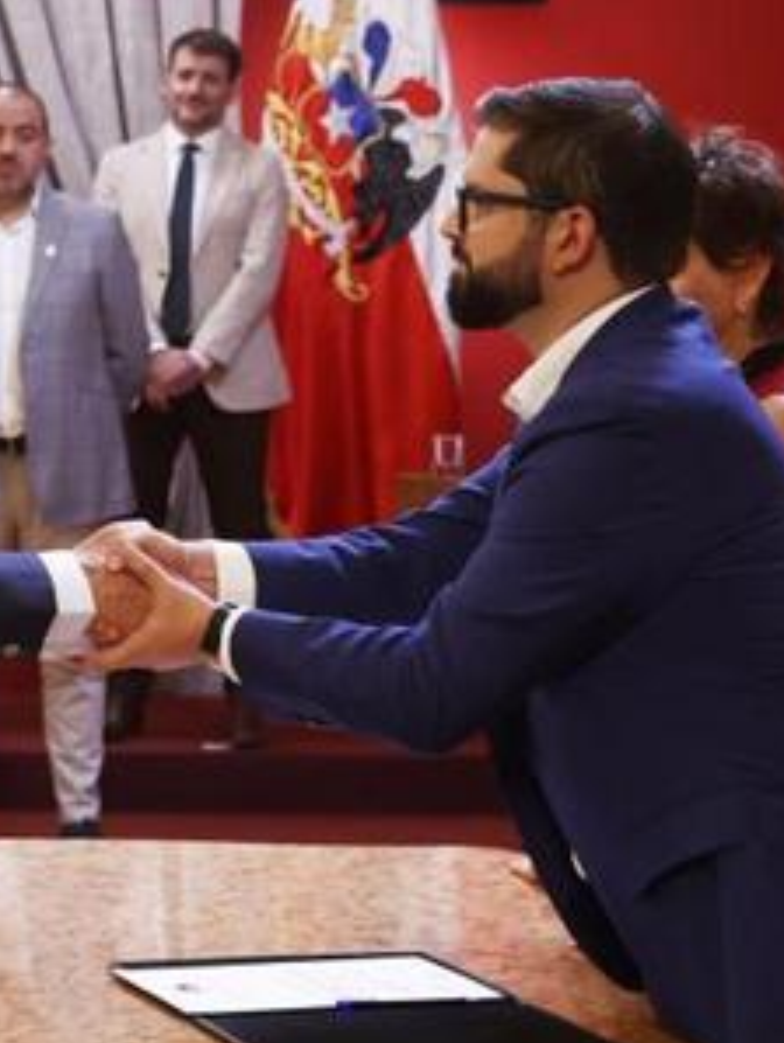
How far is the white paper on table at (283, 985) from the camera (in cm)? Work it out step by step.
Edges: (136, 990), (476, 977)
Physical span ≈ 28.0 cm
Span in the image = √((476 - 136)² + (990 - 977)²) = 340 px
Focal length ≈ 2990 px
Depth = focal length × physical span / span in the image = 2990 × 28.0 / 340 = 246.2 cm
